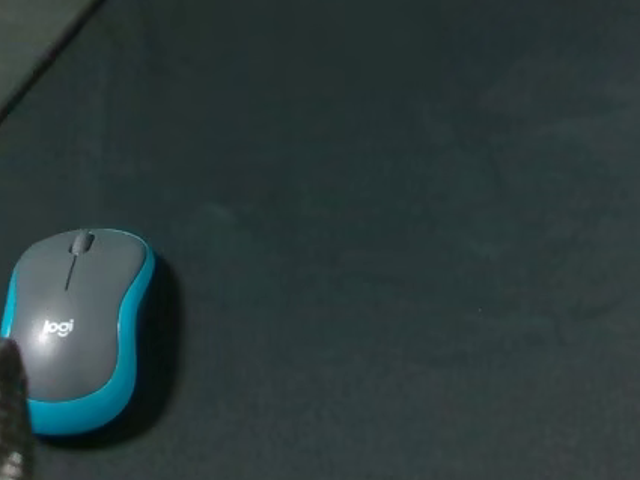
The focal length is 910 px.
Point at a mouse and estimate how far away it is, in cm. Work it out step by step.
Position in the image: (79, 282)
Opposite edges: (54, 435), (88, 229)
Apparent size = √((88 - 54)² + (435 - 229)²) = 209 px
True size ≈ 8.8 cm
Distance = focal length · true size / apparent size = 910 · 8.8 / 209 = 38.3 cm
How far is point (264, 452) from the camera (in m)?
0.367
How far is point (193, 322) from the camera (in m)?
0.404
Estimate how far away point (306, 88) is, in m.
0.500
